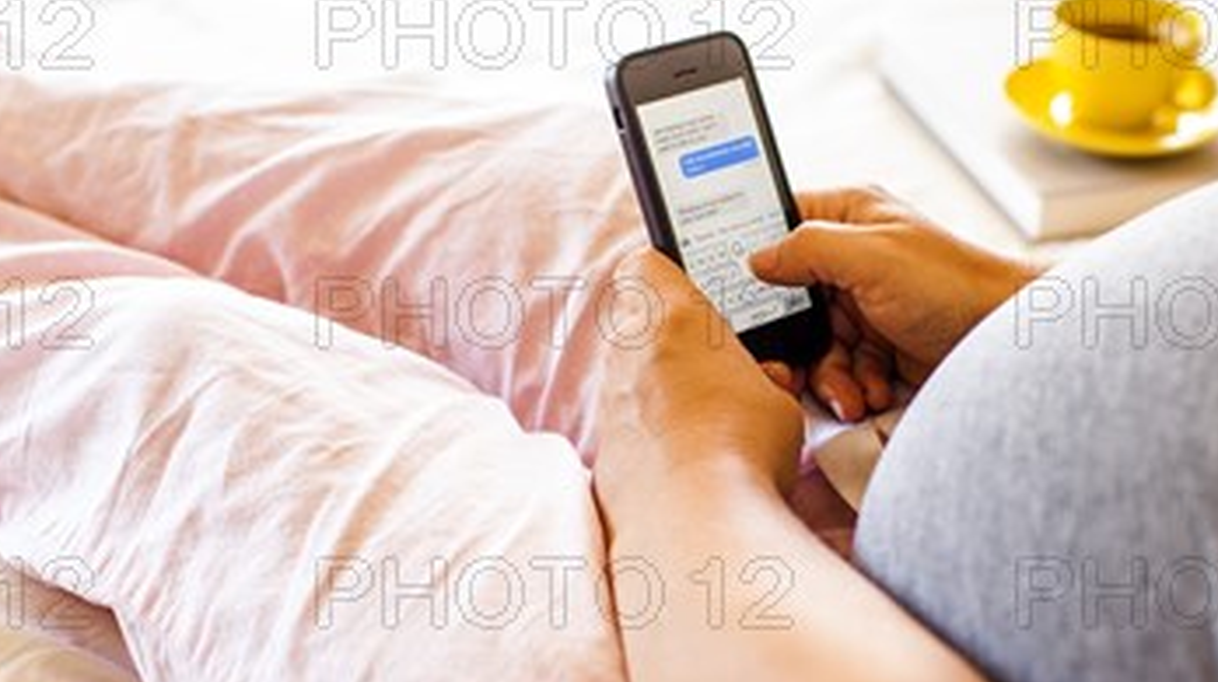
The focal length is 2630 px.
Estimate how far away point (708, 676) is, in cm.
90.6
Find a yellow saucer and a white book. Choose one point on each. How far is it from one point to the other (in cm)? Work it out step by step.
Yellow saucer: at (1114, 141), depth ≈ 133.8 cm
White book: at (1023, 155), depth ≈ 134.6 cm
Offset in the image plane ≈ 4.5 cm
Depth offset = 134.6 − 133.8 = 0.8 cm
Straight-line distance = √(offset in the image plane² + depth offset²) = √(4.5² + 0.8²) = 4.6 cm
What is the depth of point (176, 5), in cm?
156.6
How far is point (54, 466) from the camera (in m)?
1.084
